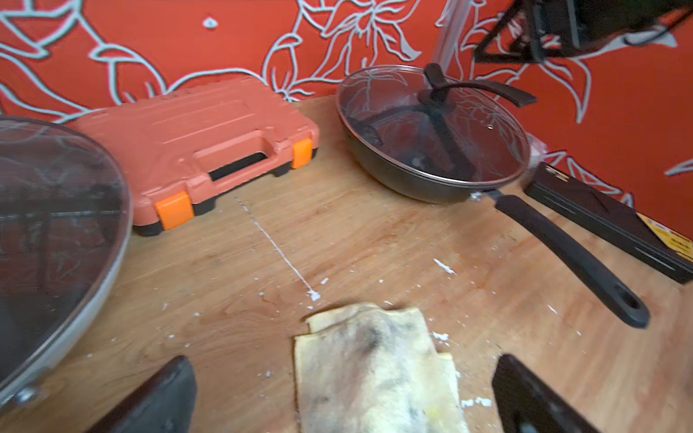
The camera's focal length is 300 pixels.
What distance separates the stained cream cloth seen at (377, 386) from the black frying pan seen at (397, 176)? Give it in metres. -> 0.236
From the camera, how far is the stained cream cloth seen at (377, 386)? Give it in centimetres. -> 26.5
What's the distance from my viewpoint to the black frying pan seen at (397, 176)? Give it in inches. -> 15.9
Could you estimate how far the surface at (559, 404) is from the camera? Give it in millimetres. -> 77
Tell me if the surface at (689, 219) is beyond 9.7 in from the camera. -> Yes
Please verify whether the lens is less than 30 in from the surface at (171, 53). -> Yes
